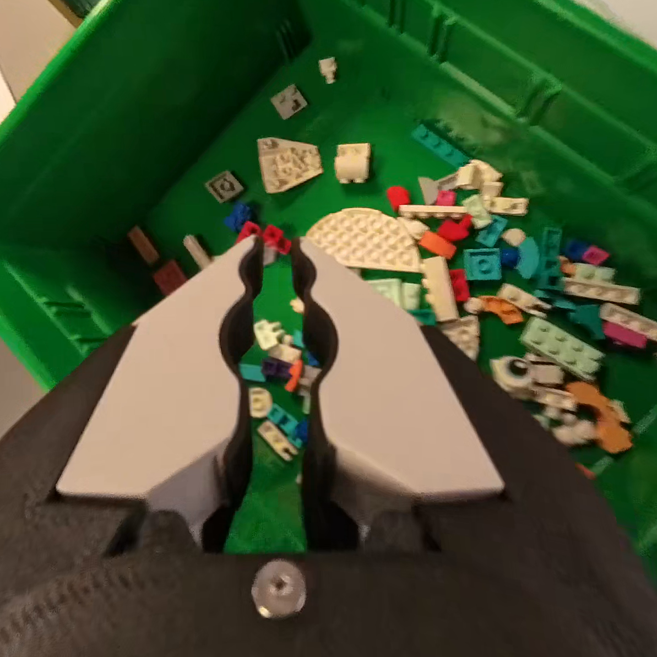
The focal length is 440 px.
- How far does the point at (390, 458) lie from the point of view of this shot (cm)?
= 7.2
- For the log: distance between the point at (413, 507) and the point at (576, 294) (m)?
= 0.194
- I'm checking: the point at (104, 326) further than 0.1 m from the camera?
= Yes.
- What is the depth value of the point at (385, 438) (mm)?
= 75
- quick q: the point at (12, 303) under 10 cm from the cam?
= No.
